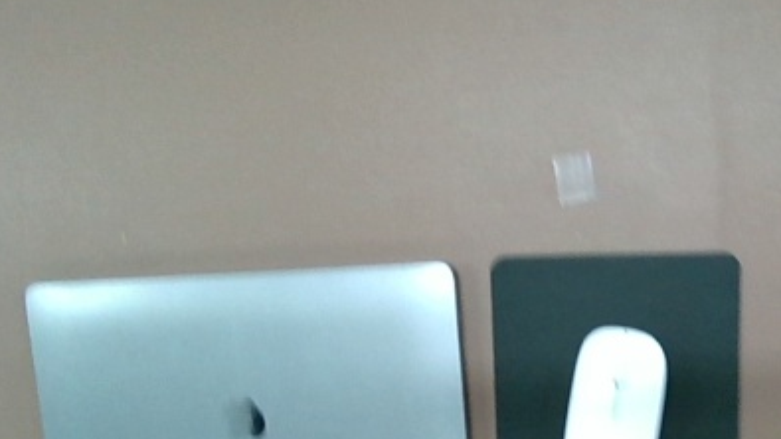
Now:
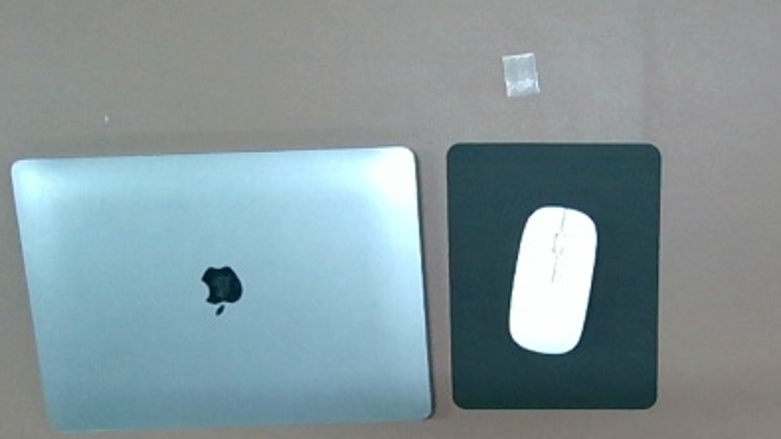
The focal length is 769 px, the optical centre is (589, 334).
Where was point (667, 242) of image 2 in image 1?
[749, 366]
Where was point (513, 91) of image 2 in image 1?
[565, 196]
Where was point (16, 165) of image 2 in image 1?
[31, 289]
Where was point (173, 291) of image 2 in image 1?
[191, 424]
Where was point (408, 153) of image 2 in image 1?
[446, 268]
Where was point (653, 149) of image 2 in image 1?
[730, 258]
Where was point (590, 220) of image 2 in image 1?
[656, 342]
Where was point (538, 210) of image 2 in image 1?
[596, 331]
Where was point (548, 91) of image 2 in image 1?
[606, 195]
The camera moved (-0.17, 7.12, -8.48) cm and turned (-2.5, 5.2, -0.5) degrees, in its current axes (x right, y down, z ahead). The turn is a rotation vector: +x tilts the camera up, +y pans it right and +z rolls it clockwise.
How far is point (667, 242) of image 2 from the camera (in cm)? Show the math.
Same point in image 1: (749, 366)
Lens distortion: small
With the camera's turn undone = (749, 366) rotated by (2.5, -5.2, 0.5) degrees = (677, 333)
Parallax in y = 333 - 242 = 91 px
Pixels from centre = 333 - 334 = -1 px
Depth = (focal length * move down - pixels from centre * move ahead) / parallax = (769 * 7.12 - (-1) * (-8.48)) / 91 = (5475.28 - 8.48) / 91 = 5466.8 / 91 = 60.1 cm
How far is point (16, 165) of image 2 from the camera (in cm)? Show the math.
Same point in image 1: (31, 289)
Lens distortion: small
With the camera's turn undone = (31, 289) rotated by (2.5, -5.2, 0.5) degrees = (-85, 245)
Parallax in x = -85 - 16 = -101 px
Pixels from centre = -85 - 589 = -674 px
Depth = (focal length * move right - pixels from centre * move ahead) / parallax = (769 * (-0.17) - (-674) * (-8.48)) / (-101) = (-130.73 - 5715.52) / (-101) = -5846.25 / (-101) = 57.9 cm
